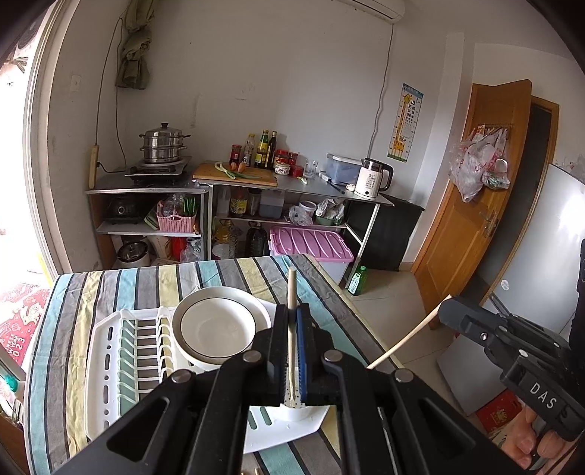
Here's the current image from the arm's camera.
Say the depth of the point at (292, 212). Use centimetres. 160.6
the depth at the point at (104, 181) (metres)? 0.947
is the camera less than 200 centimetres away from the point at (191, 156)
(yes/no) yes
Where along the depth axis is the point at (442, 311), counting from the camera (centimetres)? 12.1
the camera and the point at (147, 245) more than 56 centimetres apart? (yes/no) yes
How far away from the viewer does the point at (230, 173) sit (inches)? 43.2
